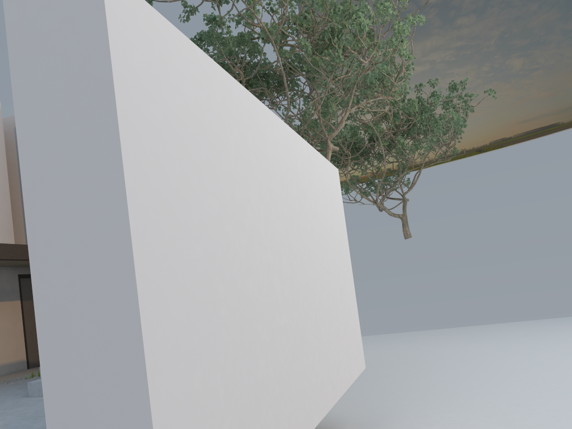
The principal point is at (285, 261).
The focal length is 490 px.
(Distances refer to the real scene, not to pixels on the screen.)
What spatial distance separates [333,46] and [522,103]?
11.7 metres

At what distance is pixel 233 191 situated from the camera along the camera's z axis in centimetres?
279

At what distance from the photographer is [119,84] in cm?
188

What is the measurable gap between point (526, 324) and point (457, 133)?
18.0 ft

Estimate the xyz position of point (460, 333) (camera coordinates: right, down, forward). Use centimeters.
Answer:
(438, 181, 1238)

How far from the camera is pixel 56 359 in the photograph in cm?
192

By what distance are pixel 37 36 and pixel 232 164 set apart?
3.75 ft

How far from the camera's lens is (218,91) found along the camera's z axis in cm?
278

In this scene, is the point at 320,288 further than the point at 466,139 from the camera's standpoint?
No

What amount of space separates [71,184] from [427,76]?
18.8 metres

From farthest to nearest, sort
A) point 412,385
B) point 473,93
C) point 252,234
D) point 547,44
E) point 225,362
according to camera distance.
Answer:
point 473,93, point 547,44, point 412,385, point 252,234, point 225,362

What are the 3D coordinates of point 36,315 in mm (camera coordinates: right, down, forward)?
(-988, 217, 1955)

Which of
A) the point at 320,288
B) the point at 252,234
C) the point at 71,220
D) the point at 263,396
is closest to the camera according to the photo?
the point at 71,220

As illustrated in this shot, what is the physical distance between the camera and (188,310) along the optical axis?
83.9 inches

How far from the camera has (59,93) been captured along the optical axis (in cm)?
193

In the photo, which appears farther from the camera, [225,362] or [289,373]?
[289,373]

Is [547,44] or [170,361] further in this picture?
[547,44]

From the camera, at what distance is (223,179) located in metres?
2.68

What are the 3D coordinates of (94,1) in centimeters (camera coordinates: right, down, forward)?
(-73, -99, 188)

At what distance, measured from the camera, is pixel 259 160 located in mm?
3270

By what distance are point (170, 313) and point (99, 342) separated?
0.29 metres

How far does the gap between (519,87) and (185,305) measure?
17.6 meters

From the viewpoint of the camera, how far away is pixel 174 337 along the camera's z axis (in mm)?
1994
